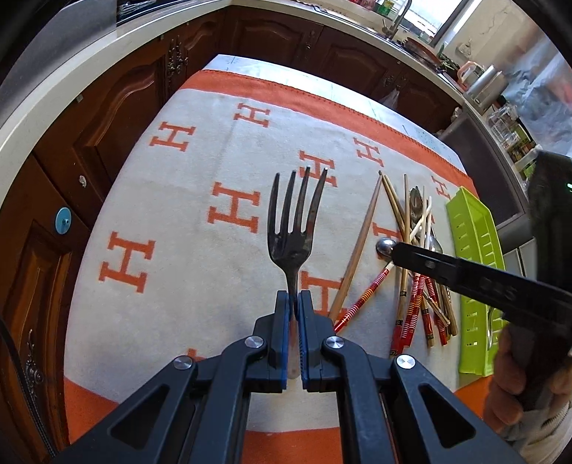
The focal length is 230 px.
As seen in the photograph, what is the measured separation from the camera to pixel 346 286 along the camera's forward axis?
0.663 ft

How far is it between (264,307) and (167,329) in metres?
0.08

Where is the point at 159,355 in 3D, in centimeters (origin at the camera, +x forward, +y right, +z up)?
(13.2, -9.5, -9.1)

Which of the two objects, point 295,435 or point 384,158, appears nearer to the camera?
point 295,435

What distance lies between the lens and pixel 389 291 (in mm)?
216

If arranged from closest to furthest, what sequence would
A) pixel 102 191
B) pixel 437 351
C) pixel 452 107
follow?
pixel 437 351 < pixel 102 191 < pixel 452 107

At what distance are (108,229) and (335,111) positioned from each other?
363mm

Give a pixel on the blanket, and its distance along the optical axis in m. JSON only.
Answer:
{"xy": [201, 285], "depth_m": 0.167}

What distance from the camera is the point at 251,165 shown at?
233 millimetres

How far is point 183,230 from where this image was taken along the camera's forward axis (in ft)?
0.60

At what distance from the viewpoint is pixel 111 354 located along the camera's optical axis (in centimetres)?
11.8

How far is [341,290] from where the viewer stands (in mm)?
199

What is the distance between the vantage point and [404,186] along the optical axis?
1.000 feet

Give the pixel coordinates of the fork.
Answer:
(294, 226)

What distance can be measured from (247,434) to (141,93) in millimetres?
538

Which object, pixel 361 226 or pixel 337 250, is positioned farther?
pixel 361 226

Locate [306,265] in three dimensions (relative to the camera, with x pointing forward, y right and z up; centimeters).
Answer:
(20.2, 1.9, -3.0)

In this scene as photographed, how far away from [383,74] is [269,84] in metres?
0.71

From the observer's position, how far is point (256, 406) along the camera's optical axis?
0.445ft
